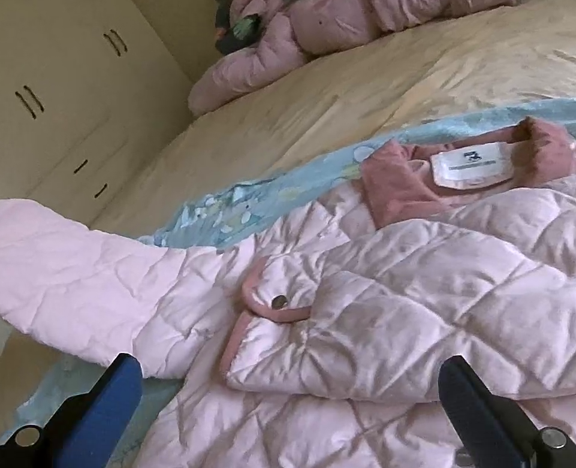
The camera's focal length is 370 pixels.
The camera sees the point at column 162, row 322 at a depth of 37.8 centimeters.
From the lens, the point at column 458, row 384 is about 8.9 centimeters away.
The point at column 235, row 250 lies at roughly 44.1 centimeters from the camera.
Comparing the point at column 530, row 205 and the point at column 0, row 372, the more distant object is the point at column 0, row 372.
